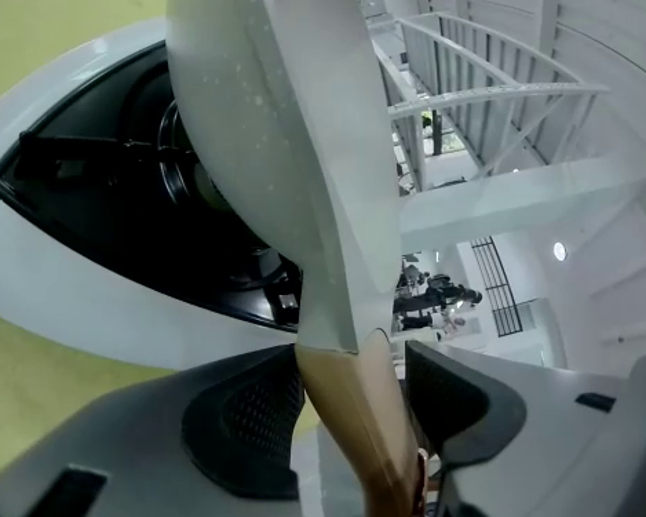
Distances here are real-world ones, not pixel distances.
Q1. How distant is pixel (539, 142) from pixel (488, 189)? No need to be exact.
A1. 66 cm.

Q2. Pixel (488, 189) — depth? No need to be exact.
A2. 77 cm.

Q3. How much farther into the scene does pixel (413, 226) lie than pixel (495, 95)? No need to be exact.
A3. 41 cm.

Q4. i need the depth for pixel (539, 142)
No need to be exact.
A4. 76 cm.

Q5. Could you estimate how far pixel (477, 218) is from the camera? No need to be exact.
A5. 78 cm.

